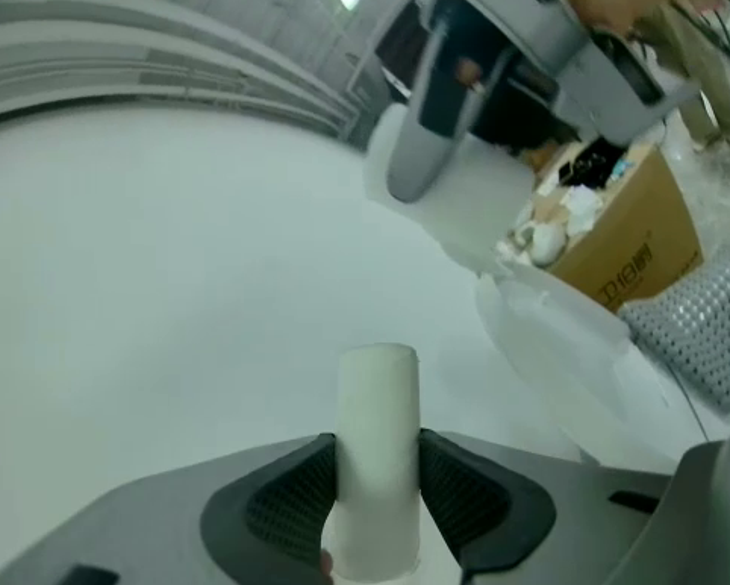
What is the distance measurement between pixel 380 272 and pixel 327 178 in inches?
21.92

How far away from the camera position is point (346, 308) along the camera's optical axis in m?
0.351

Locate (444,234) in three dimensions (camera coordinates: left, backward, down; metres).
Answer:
(-0.058, -0.161, -0.043)

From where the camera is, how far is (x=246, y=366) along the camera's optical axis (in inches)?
8.04

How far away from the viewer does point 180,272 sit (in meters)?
0.236

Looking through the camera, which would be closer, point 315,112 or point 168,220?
point 168,220

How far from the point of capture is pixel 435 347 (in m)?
0.345

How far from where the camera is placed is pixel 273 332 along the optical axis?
25.0 centimetres

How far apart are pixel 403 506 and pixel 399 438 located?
0.038 metres

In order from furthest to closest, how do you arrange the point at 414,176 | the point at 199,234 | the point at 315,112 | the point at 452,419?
the point at 315,112 > the point at 199,234 > the point at 452,419 > the point at 414,176

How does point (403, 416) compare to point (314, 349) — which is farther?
point (314, 349)

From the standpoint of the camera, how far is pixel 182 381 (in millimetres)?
159

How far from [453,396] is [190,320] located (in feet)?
1.067

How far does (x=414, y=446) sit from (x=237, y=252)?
13.12 inches

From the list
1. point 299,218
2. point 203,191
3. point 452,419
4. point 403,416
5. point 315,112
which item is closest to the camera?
point 403,416

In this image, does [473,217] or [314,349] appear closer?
[473,217]

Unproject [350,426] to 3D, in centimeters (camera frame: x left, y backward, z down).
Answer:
(0.7, -9.6, 6.3)

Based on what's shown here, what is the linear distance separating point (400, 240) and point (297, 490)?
65.9cm

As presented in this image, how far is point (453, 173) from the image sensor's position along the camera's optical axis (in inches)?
5.40

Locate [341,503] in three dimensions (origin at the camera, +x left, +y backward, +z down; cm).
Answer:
(1.2, -8.6, 10.5)

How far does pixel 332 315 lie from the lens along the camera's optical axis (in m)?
0.324

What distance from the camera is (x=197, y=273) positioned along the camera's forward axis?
0.812 ft

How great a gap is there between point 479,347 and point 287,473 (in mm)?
375
